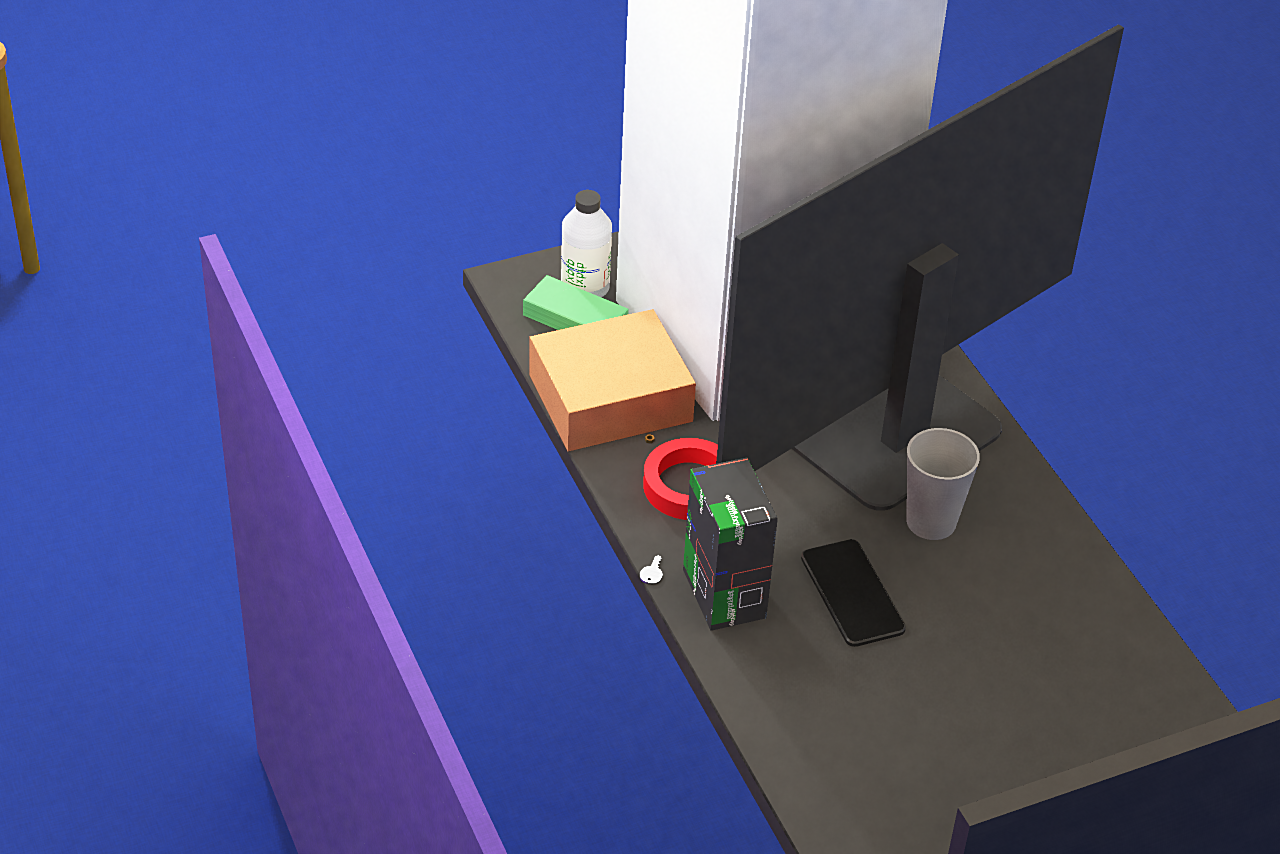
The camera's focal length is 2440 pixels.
[request] I'd like the distance from the camera to the cup @ [938, 480]. Round it. Tell me briefly.
[reply] That's 265 cm.
[request] I'd like the distance from the camera to the bottle @ [587, 245]. Round it. Tell me briefly.
[reply] That's 293 cm.
[request] I'd like the distance from the camera to the surface at [110, 435]. Round it. Tell me briefly.
[reply] That's 396 cm.
[request] I'd like the distance from the camera to the block @ [567, 305]. Round it. Tell me briefly.
[reply] That's 295 cm.
[request] I'd like the distance from the camera to the key @ [652, 572]. Round it. Tell me briefly.
[reply] That's 267 cm.
